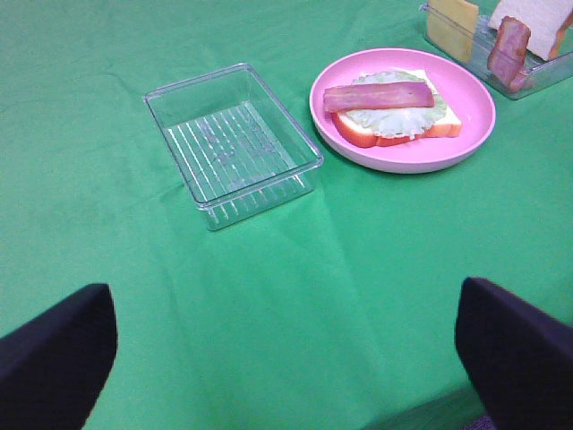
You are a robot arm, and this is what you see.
How much larger is the depth of pixel (29, 20) than that of pixel (422, 77), in metres? 0.16 m
How much distance separates the camera from pixel (26, 166), in metres? 0.51 m
Tell me the distance from the viewpoint to pixel (162, 262). Report lengths in metres. 0.42 m
Please report the distance between the lens and pixel (136, 374). Report lengths in metres. 0.35 m
Depth reading at pixel (362, 377), in metres? 0.35 m
Where along the depth axis is pixel (418, 413), counting from the camera, in metres? 0.34 m
How far are pixel (422, 77) and pixel (362, 377) from each other, in metres? 0.37 m
